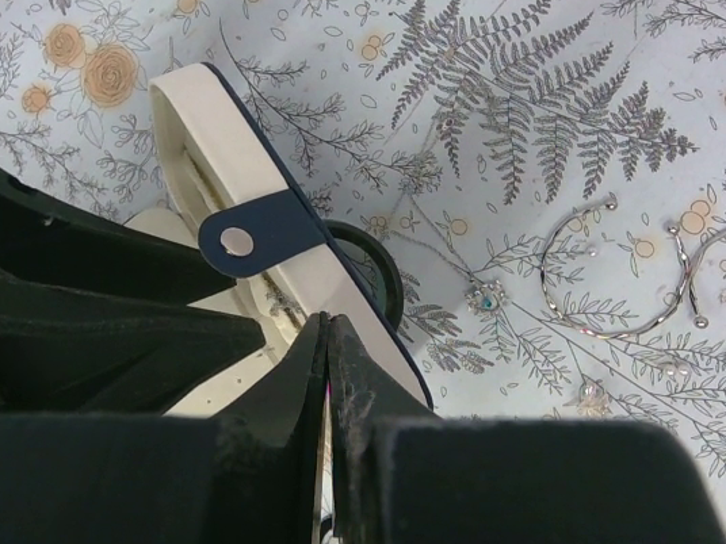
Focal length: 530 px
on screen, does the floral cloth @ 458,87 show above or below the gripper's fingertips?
above
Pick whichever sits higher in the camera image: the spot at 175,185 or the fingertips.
the spot at 175,185
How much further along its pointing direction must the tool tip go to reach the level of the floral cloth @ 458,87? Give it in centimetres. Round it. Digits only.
16
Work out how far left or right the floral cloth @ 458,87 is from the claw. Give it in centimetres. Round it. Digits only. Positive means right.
7
